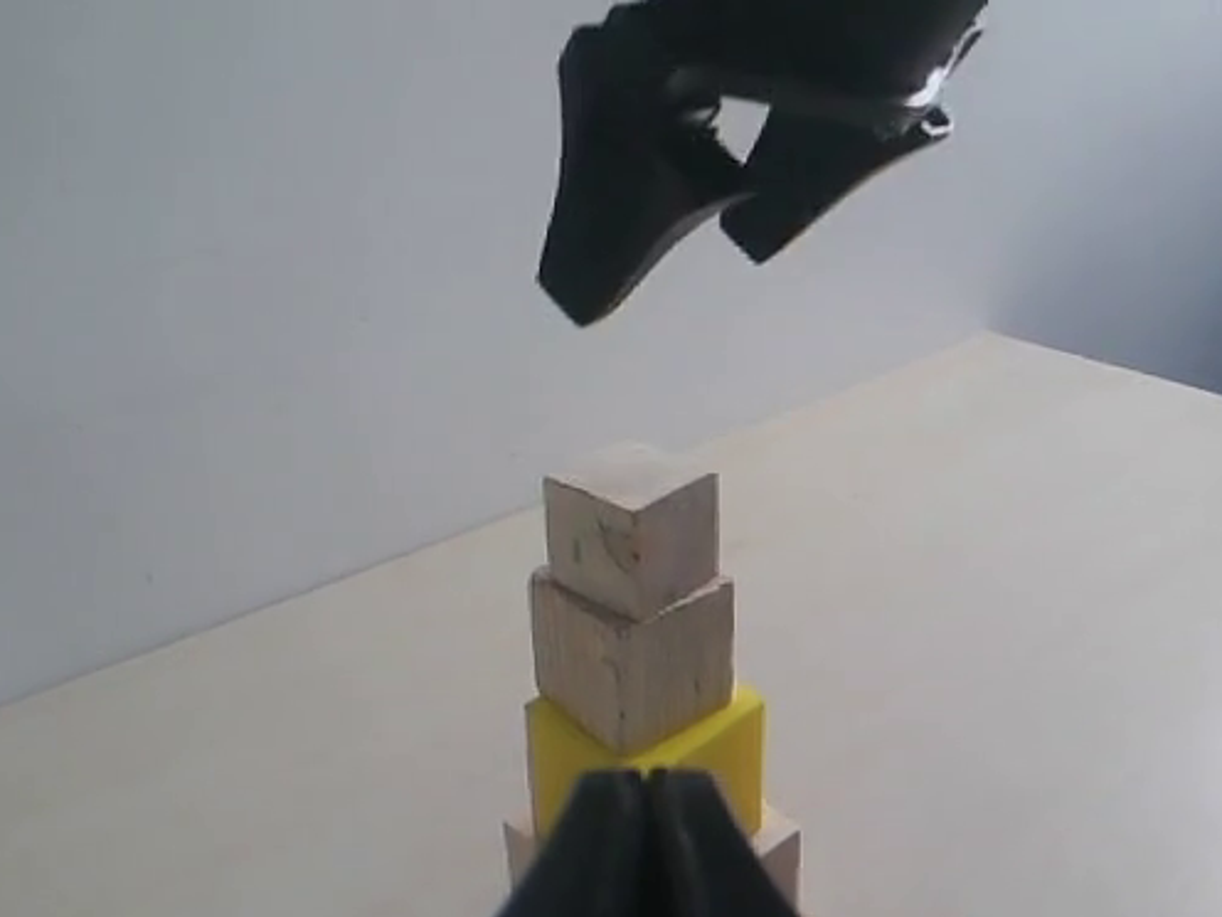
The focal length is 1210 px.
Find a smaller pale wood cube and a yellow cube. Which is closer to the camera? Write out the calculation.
Smaller pale wood cube: pixel (629, 518), depth ≈ 35.6 cm
Yellow cube: pixel (723, 745), depth ≈ 40.6 cm
Depths: 35.6 < 40.6
Closer: smaller pale wood cube
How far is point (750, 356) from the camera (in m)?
0.953
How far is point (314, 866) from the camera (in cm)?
55.0
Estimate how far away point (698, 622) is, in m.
0.388
